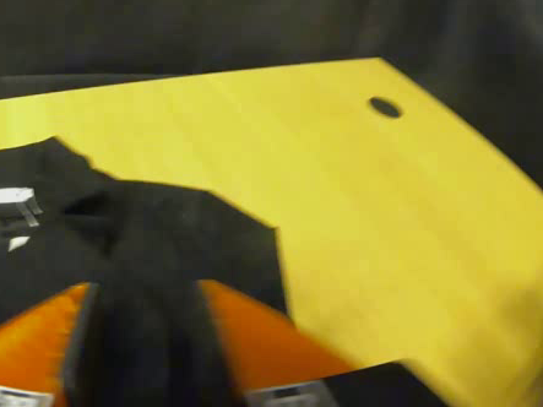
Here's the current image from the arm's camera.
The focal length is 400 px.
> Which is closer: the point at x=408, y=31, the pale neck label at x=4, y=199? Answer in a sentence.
Between the point at x=408, y=31 and the pale neck label at x=4, y=199, the one more in the foreground is the pale neck label at x=4, y=199.
